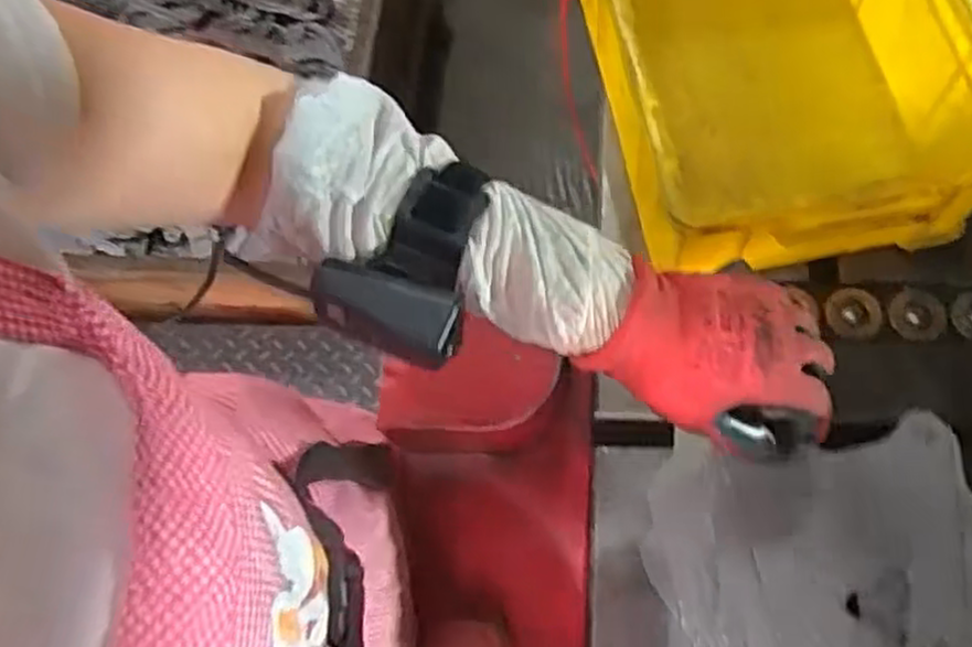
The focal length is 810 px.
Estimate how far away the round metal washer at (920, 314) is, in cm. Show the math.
Edges: (887, 314), (947, 314)
Real size ~ 4.7 cm
Size in pixels = 947 - 887 = 60 px
Distance from the camera = focal length * real size / size in pixels = 810 * 4.7 / 60 = 63.5 cm
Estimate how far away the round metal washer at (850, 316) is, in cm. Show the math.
Edges: (824, 313), (883, 313)
Real size ~ 4.6 cm
Size in pixels = 883 - 824 = 59 px
Distance from the camera = focal length * real size / size in pixels = 810 * 4.6 / 59 = 63.2 cm
